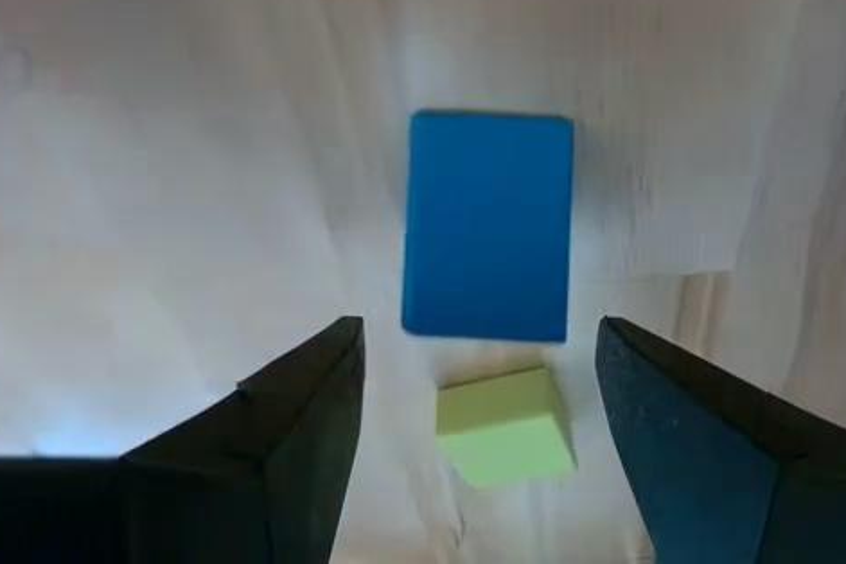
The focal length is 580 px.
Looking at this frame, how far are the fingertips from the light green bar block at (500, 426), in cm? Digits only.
4.5
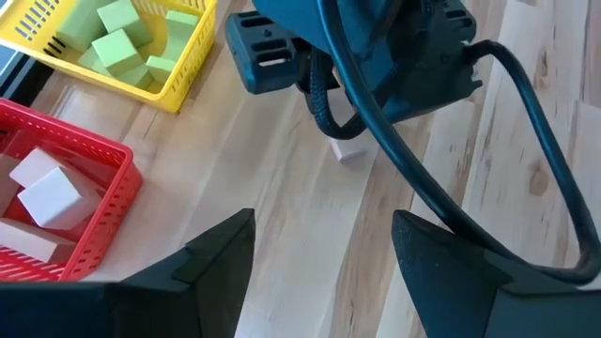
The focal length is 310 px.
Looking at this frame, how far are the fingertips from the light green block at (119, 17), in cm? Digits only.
29.0
